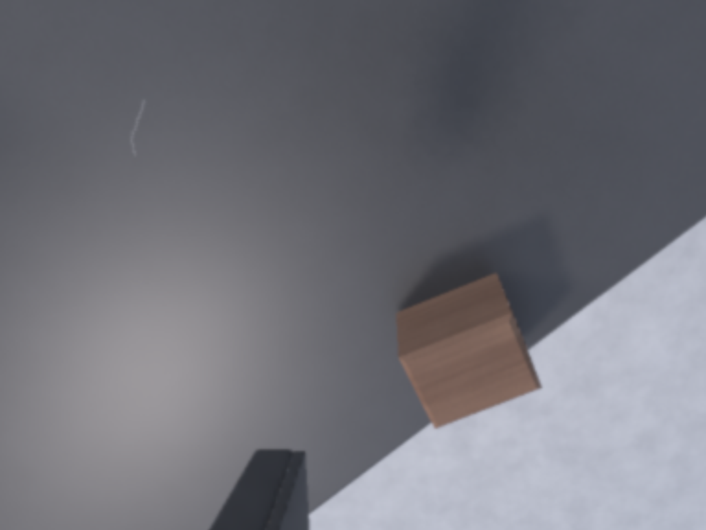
the block near (466, 352) distance from viewpoint:
14.1 cm
the surface at (83, 118) z distance from camera:
14.4 cm
the surface at (660, 403) or the surface at (120, 144) in front:
the surface at (120, 144)
depth reading for the surface at (598, 378):
128.8 cm
estimated depth of the surface at (265, 69):
13.9 cm
